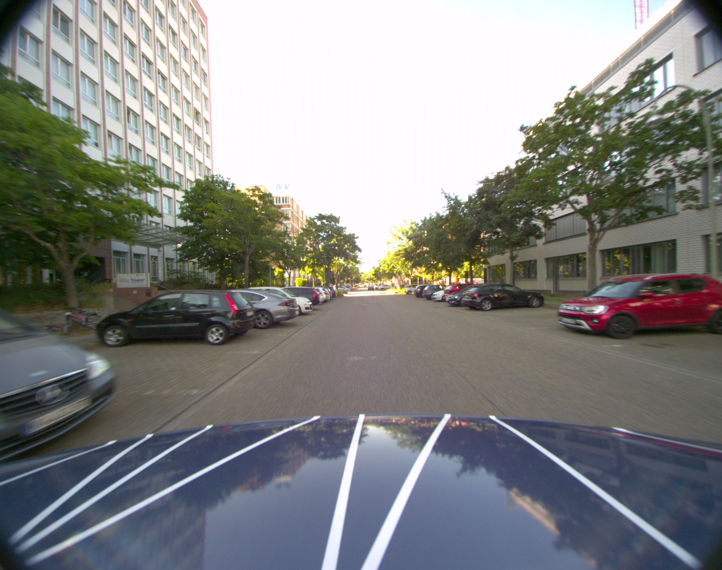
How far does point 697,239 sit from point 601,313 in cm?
1374

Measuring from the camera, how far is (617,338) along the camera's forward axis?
6356mm

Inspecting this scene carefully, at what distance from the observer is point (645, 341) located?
653 cm

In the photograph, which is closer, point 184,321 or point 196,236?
point 184,321

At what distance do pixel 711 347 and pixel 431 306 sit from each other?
12626mm

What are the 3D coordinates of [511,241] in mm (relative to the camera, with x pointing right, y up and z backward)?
(14635, 4502, -24887)

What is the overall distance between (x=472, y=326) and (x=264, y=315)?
7702 mm

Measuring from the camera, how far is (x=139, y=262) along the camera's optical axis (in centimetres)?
2422

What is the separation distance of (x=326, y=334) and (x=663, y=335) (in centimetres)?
971

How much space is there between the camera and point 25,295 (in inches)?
431

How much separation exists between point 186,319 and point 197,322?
0.97 feet

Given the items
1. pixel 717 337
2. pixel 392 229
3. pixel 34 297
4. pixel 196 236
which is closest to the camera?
pixel 717 337

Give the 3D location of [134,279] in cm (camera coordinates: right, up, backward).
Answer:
(-1554, 59, -1733)

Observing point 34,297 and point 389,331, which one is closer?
point 389,331

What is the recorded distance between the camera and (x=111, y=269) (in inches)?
837

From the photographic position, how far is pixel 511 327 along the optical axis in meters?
9.17

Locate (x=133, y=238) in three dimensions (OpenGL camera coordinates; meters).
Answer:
(-8.30, 1.79, -9.17)

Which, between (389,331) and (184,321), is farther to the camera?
(389,331)

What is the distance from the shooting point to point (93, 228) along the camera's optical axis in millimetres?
8639

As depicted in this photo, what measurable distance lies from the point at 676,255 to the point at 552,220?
6671 millimetres

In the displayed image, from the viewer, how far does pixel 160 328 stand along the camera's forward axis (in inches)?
255

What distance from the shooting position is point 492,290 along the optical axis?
14.7 meters

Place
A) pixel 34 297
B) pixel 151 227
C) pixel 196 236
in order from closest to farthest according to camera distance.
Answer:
pixel 34 297 < pixel 151 227 < pixel 196 236
